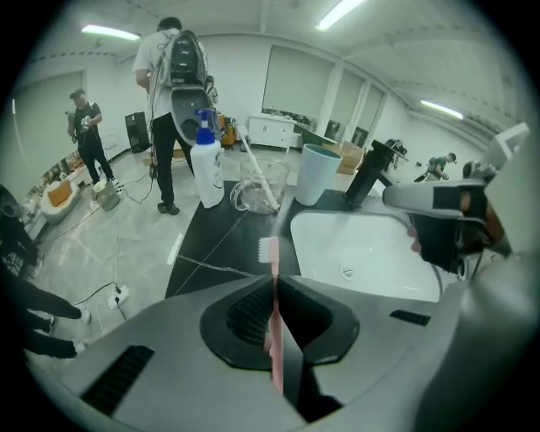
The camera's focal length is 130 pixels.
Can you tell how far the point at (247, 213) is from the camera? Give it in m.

~0.242 m

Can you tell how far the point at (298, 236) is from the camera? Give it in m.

~0.244 m

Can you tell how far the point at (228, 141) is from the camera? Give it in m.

~2.375 m

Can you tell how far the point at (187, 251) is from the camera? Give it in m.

~0.166 m

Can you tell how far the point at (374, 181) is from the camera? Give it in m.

~0.272 m

